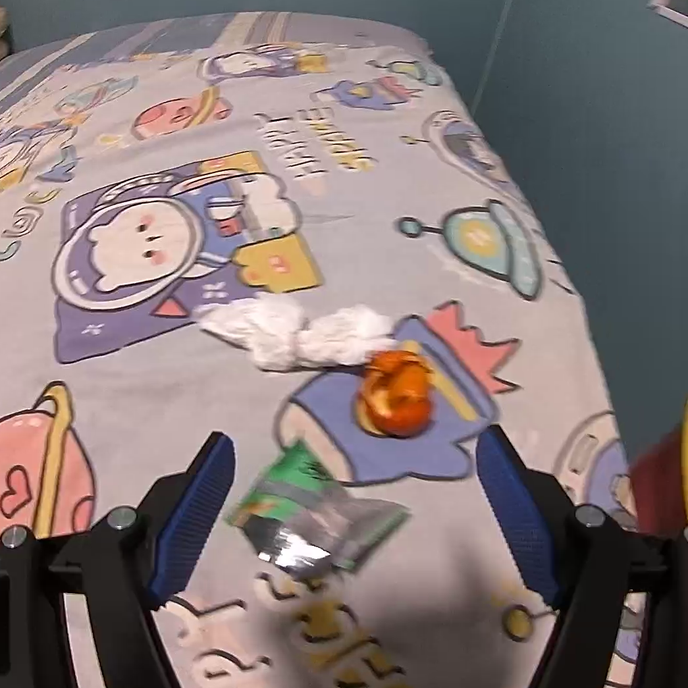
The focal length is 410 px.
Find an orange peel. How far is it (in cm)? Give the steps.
Location: (394, 396)
Endpoints: (394, 349), (394, 436)
Size in the image = 436 − 349 = 87 px
Real size ≈ 6.2 cm
Distance from the camera = focal length × real size ÷ size in the image = 410 × 6.2 ÷ 87 = 29.2 cm
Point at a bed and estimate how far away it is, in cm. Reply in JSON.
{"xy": [26, 162], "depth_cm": 43.2}
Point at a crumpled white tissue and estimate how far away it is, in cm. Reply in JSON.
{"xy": [299, 333], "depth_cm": 29.8}
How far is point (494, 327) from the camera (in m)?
0.351
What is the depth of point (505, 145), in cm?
123.6
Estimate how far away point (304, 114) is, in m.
0.543
